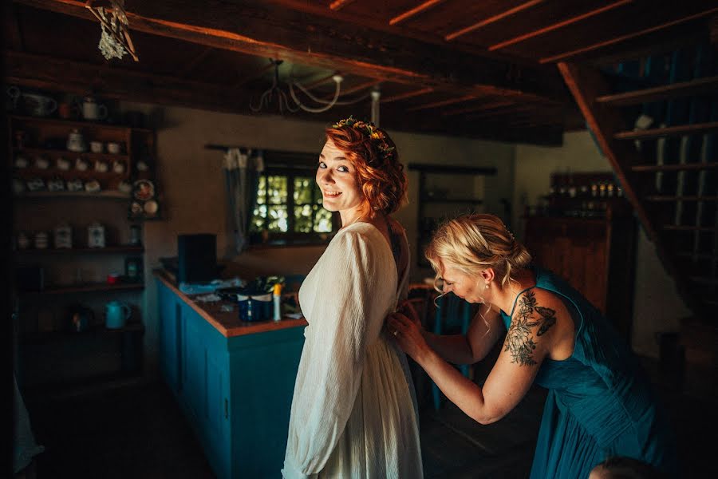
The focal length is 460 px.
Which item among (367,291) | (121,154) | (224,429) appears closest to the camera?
(367,291)

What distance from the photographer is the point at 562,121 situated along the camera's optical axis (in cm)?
588

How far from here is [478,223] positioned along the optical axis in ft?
4.51

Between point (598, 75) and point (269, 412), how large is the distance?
296 cm

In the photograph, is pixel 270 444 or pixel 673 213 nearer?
pixel 270 444

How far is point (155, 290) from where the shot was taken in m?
4.34

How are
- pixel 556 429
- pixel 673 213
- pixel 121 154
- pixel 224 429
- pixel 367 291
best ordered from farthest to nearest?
1. pixel 121 154
2. pixel 673 213
3. pixel 224 429
4. pixel 556 429
5. pixel 367 291

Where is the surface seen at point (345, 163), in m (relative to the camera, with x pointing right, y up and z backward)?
(-0.04, 0.24, -1.45)

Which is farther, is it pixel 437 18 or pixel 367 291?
pixel 437 18

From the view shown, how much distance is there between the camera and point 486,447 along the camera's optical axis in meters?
3.11

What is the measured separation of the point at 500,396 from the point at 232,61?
329 cm

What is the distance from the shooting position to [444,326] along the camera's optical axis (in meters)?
3.75

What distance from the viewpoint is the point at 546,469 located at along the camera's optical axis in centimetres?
161

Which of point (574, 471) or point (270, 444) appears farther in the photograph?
point (270, 444)

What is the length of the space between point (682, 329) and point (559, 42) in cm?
266

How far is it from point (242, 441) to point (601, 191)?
5272 millimetres

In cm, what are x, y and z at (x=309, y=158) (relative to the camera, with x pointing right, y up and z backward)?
(-56, 92, -520)

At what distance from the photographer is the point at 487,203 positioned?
6.99 metres

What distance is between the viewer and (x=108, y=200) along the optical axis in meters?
4.18

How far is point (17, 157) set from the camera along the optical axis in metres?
3.68

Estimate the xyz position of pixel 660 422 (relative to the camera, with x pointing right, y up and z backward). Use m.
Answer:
(0.93, -0.57, -1.41)

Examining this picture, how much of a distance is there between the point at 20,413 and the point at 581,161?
21.5 ft

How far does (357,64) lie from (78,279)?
321 centimetres
